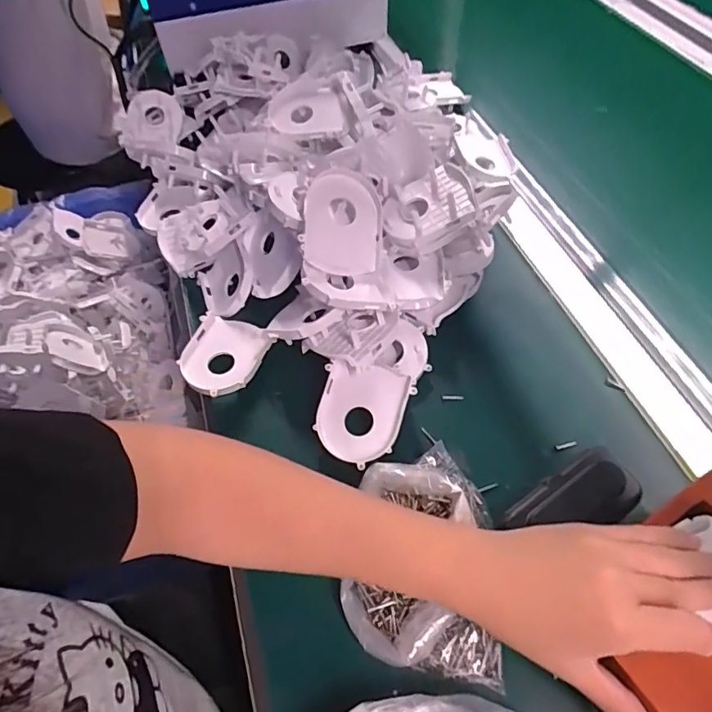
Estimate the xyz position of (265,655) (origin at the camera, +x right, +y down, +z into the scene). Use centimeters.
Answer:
(-6.0, 19.8, 32.6)

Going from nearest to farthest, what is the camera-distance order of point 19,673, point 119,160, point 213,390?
1. point 19,673
2. point 213,390
3. point 119,160

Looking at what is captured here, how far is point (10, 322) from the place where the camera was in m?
0.61

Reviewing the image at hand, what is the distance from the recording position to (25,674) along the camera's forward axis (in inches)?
7.89

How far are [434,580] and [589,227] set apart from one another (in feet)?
5.33

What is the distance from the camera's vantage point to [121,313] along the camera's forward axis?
680 millimetres

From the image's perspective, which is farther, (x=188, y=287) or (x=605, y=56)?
(x=605, y=56)

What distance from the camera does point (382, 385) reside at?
0.40m

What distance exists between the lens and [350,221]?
41.9cm

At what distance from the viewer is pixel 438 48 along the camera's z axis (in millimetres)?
1388

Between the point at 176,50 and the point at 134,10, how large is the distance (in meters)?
0.17

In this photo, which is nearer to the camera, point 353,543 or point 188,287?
point 353,543

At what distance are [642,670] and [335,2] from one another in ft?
2.45

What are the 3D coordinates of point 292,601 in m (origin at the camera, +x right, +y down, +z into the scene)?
(-0.043, 0.168, 0.338)

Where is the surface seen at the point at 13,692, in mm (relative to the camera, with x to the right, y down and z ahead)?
(-135, 132, 194)

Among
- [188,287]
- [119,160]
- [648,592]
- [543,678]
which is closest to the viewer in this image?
[648,592]

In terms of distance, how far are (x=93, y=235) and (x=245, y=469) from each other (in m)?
0.62

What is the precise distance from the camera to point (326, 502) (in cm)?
29.8

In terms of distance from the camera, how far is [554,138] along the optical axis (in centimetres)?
143.2

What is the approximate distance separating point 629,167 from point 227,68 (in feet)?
4.18

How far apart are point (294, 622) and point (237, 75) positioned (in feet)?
1.94

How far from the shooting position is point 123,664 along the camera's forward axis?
24.2cm

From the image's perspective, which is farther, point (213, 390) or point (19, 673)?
point (213, 390)
